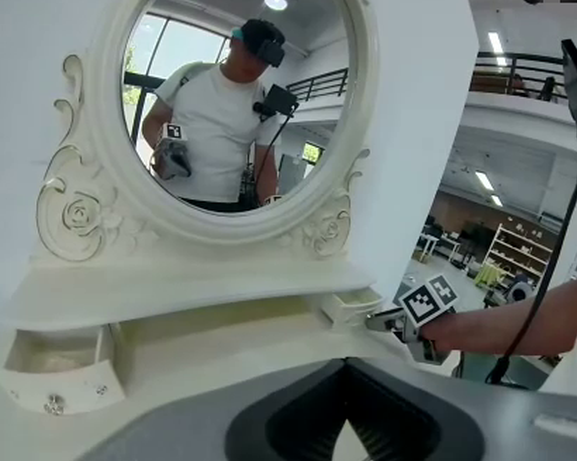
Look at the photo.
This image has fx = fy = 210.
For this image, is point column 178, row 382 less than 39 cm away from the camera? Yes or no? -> Yes
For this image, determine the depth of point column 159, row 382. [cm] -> ~24.7 cm
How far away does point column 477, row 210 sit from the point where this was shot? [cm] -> ~376.3 cm
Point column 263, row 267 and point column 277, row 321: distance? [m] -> ~0.124 m
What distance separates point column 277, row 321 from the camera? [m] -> ~0.443 m
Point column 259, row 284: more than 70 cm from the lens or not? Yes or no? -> No
